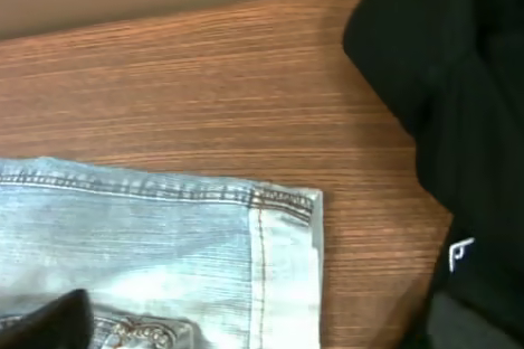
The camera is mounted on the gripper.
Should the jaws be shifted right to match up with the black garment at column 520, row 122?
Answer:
yes
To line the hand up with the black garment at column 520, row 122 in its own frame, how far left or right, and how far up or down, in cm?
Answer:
right 10.6 cm, then up 2.9 cm
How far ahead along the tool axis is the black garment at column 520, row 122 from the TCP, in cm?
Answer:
~7.7 cm
